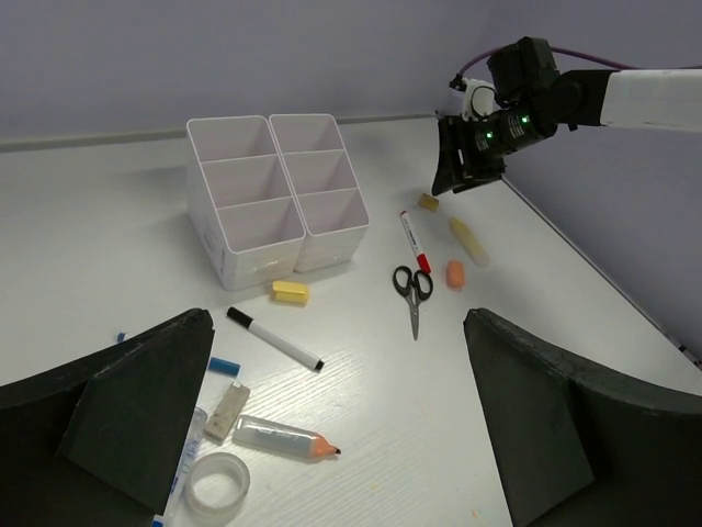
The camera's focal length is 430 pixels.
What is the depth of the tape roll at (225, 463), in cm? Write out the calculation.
Real span ≈ 5.1 cm
Edge pixels: (188, 474), (241, 500)
Apparent span = sqrt((241 - 188)^2 + (500 - 474)^2) = 59 px
Distance from the camera = focal length * real span / apparent span = 430 * 5.1 / 59 = 37.2 cm
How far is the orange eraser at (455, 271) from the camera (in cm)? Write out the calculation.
Real span ≈ 4.5 cm
Edge pixels: (455, 260), (455, 289)
Apparent span = 289 - 260 = 29 px
Distance from the camera = focal length * real span / apparent span = 430 * 4.5 / 29 = 66.7 cm
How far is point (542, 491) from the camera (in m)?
0.093
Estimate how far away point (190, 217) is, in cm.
53.9
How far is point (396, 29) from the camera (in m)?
0.773
